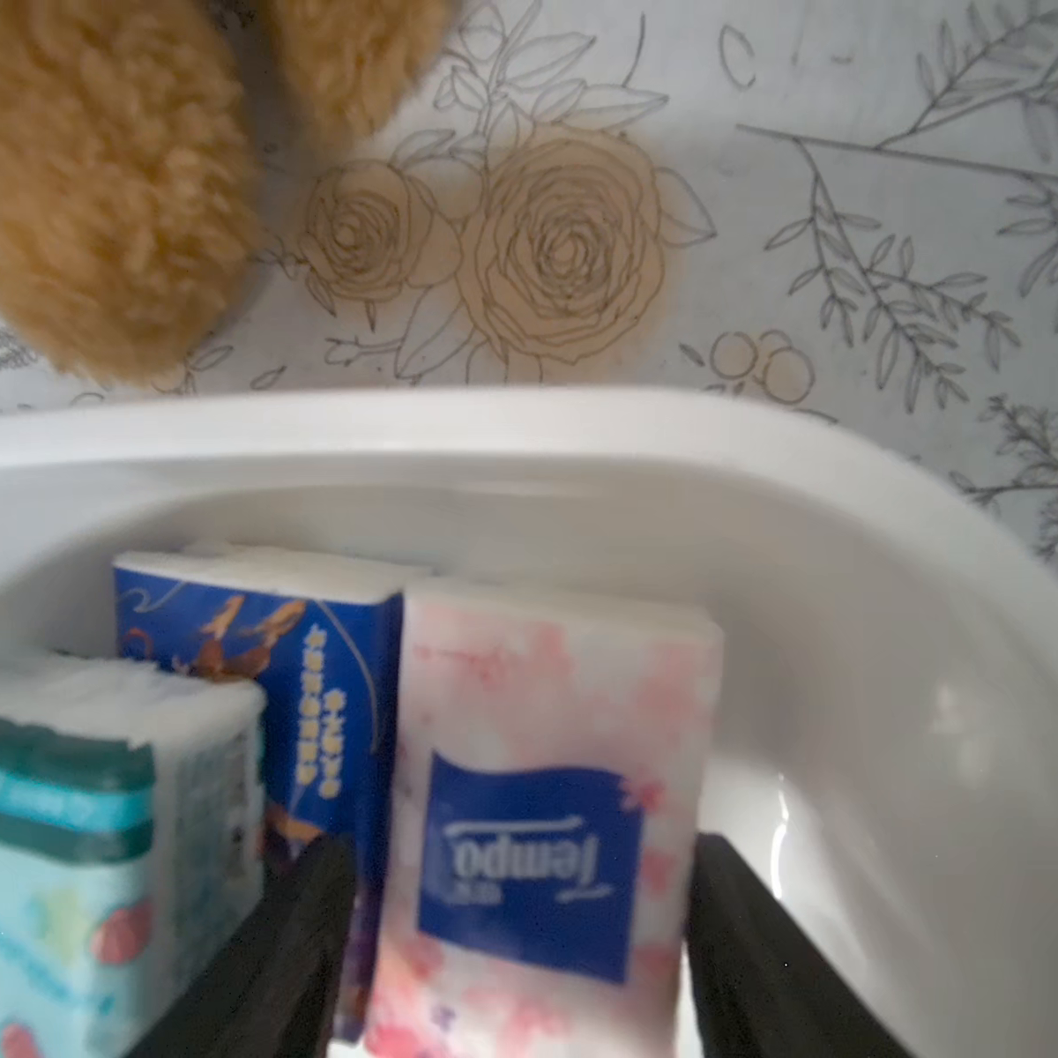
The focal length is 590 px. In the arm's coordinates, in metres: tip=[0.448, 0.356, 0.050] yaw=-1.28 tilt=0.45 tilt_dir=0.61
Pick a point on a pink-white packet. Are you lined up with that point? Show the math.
Pink-white packet: pixel (556, 689)
Spot straight below the gripper: (520, 867)
Gap right in the picture ≈ 0.007 m
Gap up in the picture ≈ 0.029 m
Picture right, in the arm's axes = (cos(yaw), sin(yaw)) = (cos(-1.28), sin(-1.28)) = (0.287, -0.958)
Picture up, in the arm's axes = (-sin(yaw), cos(yaw)) = (0.958, 0.287)
Move = gap right × picture right + gap up × picture up = 0.007 × (0.287, -0.958) + 0.029 × (0.958, 0.287) = (0.030, 0.002) m
Goal = tip + move = (0.448, 0.356) + (0.030, 0.002) = (0.478, 0.358) m
Distance to move = √(0.030² + 0.002²) = 0.030 m
Lined up (within 0.02 m)? 0.030 ≥ 0.02, so no
